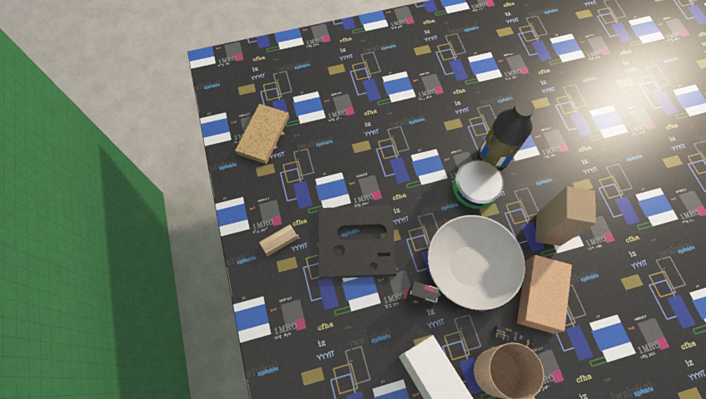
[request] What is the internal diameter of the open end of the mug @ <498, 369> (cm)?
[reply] 7 centimetres
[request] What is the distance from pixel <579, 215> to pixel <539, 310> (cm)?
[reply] 16 centimetres
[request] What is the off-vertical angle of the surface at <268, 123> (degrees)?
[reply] 90°
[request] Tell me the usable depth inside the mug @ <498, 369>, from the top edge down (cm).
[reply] 9 centimetres
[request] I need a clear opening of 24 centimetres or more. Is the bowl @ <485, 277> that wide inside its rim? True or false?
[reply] false
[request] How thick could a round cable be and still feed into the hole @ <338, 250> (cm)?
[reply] 2 centimetres
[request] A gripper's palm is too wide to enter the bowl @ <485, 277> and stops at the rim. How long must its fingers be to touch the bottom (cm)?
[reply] 4 centimetres
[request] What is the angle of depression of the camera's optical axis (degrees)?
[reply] 68°
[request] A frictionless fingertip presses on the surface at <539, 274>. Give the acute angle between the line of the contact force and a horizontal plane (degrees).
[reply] 90°
